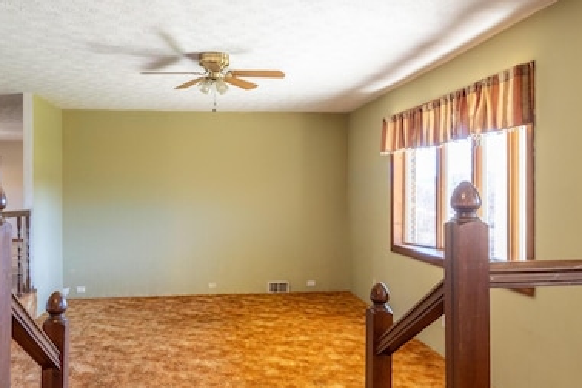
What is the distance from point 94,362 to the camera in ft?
12.1

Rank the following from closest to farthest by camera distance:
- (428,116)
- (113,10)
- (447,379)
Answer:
(447,379) < (113,10) < (428,116)

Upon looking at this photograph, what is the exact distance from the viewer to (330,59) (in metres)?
4.13

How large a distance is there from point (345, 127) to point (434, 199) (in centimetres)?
230

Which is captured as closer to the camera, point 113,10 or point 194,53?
point 113,10

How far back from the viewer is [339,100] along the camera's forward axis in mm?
5914

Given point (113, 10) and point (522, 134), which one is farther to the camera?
point (522, 134)

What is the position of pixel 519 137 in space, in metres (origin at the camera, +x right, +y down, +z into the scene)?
(1.43, -0.35, 3.46)

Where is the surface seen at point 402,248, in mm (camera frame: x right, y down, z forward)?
(1083, 557, 5138)

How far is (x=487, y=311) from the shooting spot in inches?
46.0

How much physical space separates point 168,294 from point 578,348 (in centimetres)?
459

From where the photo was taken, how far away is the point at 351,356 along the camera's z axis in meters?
4.10

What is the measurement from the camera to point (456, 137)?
3954 mm

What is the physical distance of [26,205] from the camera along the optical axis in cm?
490

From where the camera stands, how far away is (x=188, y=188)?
248 inches

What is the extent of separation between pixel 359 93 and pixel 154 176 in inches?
105

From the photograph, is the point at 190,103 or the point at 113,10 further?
the point at 190,103

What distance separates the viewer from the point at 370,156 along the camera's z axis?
19.9 ft

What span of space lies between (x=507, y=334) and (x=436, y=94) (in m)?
2.04

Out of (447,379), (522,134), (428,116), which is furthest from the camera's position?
(428,116)

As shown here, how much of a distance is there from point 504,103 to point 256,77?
190 centimetres

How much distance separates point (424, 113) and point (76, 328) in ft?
12.5

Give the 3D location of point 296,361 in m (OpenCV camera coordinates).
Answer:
(0.03, 1.34, 3.93)
